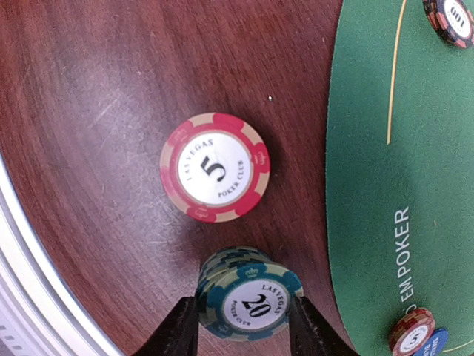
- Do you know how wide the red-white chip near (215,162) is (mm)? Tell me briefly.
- The physical width of the red-white chip near (215,162) comes out to 39 millimetres.
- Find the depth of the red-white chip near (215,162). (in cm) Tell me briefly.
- The range from the camera to the red-white chip near (215,162) is 8.8 centimetres.
